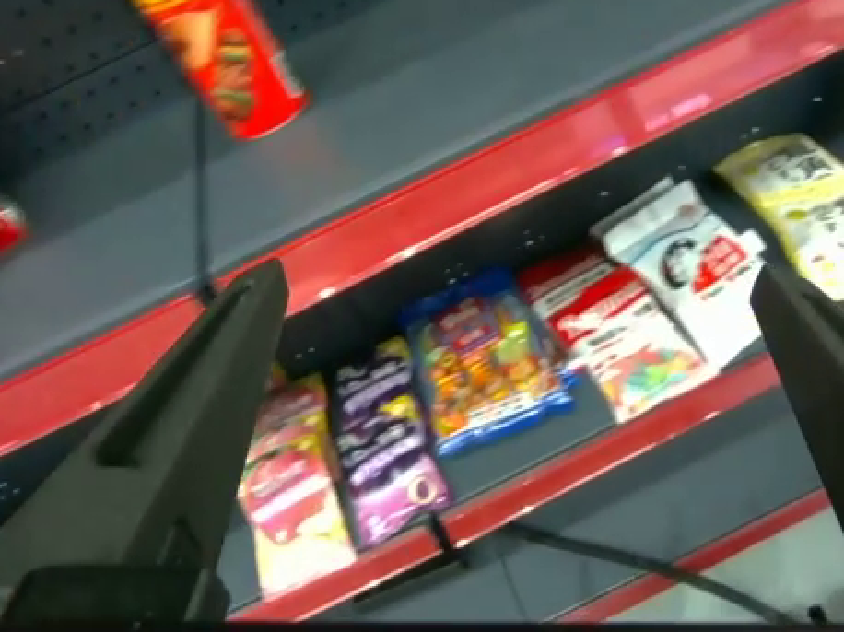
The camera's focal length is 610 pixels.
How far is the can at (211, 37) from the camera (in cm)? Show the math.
Actual size ≈ 6.8 cm
Endpoints: (177, 62), (253, 7)
Size in the image = √((253 - 177)² + (62 - 7)²) = 94 px
Distance from the camera = focal length × actual size / size in the image = 610 × 6.8 / 94 = 44.1 cm
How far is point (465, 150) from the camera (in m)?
0.381
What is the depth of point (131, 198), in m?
0.495
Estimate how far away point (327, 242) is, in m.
0.379
